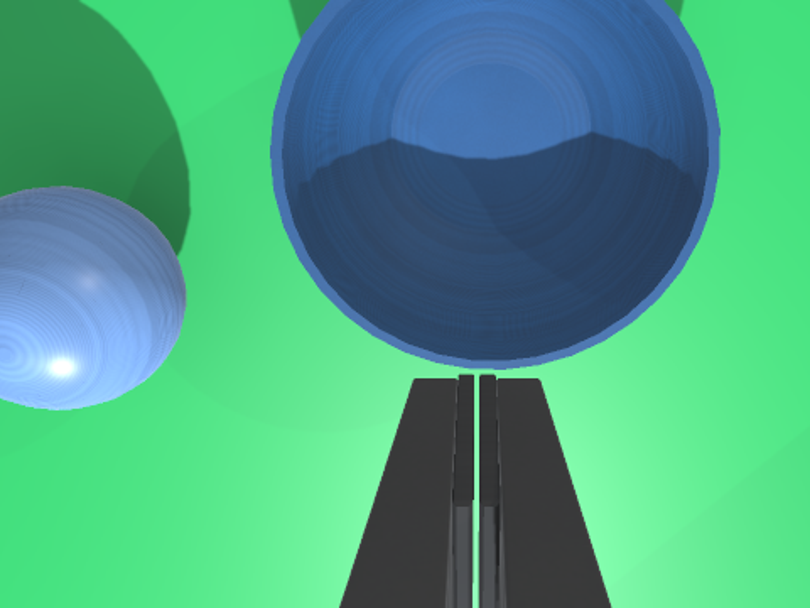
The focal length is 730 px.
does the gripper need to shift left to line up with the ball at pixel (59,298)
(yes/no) yes
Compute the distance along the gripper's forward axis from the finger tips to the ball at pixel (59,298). 8.0cm in the pointing direction.
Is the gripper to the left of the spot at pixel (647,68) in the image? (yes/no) yes
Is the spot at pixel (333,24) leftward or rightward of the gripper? That's left.
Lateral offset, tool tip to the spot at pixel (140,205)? Probably 11.2cm to the left.
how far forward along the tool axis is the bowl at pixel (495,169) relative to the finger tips The bowl at pixel (495,169) is 13.8cm ahead.
